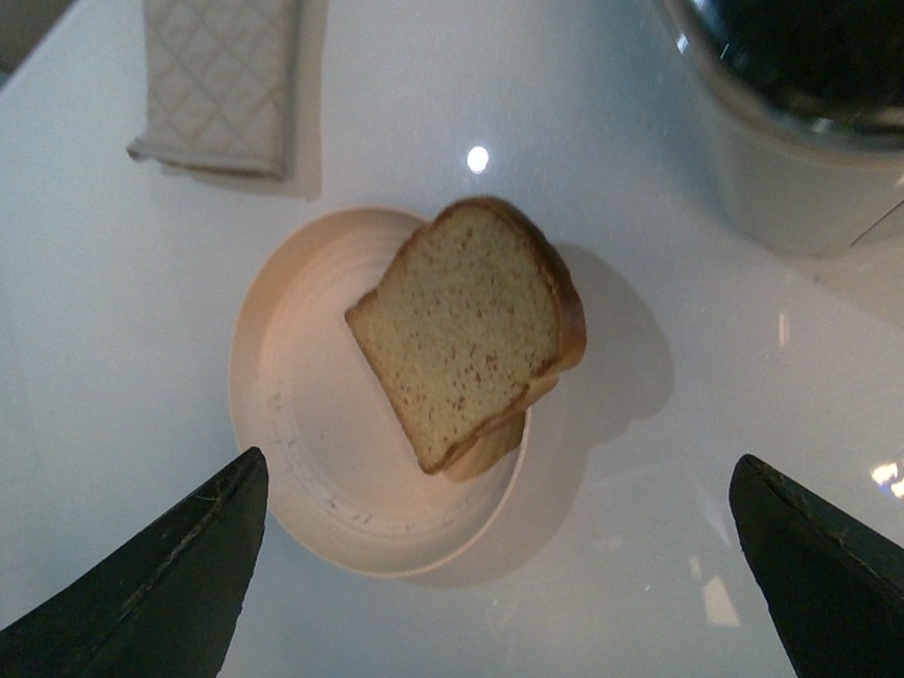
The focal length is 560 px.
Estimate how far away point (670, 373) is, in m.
0.29
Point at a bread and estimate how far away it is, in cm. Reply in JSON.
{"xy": [466, 326], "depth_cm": 28.6}
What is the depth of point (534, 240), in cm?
25.6
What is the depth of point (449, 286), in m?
0.29
